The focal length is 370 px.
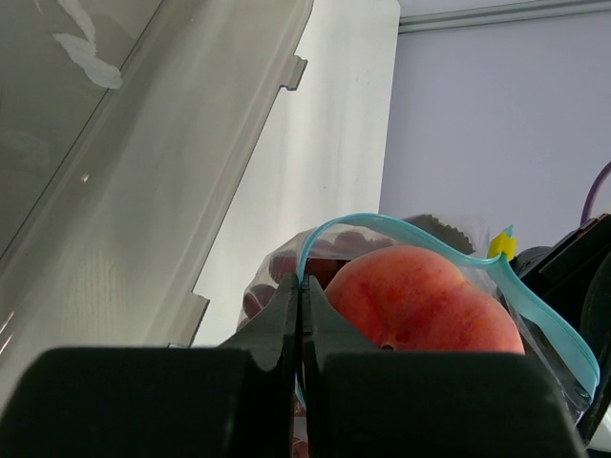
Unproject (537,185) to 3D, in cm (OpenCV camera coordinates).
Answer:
(50.9, -10.3, 81.2)

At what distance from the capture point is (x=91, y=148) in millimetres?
261

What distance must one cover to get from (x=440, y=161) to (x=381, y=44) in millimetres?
309

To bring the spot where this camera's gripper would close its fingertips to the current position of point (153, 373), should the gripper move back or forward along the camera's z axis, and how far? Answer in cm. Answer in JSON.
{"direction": "back", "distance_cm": 11.8}

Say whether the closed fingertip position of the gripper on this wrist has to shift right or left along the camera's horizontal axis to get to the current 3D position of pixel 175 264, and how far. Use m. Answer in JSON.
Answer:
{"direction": "left", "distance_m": 0.083}

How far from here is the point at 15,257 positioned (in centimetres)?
22.9

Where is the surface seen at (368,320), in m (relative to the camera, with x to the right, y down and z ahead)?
(0.020, 0.029, 0.124)

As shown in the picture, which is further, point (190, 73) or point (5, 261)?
point (190, 73)

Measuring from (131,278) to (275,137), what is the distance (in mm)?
247

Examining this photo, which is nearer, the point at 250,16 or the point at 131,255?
the point at 131,255

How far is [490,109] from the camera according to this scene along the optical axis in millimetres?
842

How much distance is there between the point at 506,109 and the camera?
828mm

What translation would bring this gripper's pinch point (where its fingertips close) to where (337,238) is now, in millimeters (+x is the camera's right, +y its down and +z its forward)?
(16, -17, 24)

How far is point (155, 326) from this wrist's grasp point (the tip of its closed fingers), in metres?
0.124

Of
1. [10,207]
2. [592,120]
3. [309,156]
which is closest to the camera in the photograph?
[10,207]

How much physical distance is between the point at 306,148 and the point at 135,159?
289mm

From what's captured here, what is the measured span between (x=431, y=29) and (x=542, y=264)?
0.836 m

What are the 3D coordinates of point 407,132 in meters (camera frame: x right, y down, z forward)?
(0.251, -0.251, 0.929)

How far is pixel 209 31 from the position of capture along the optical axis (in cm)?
33.1

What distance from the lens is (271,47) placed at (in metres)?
0.304

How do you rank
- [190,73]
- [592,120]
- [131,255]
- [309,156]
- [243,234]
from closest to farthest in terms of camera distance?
[131,255] < [190,73] < [243,234] < [309,156] < [592,120]

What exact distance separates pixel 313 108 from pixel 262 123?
281 mm

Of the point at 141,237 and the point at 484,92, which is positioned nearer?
the point at 141,237

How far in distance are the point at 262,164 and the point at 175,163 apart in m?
0.136

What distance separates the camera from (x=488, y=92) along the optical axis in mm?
840

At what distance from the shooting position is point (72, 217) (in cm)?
25.5

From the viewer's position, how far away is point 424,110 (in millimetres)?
906
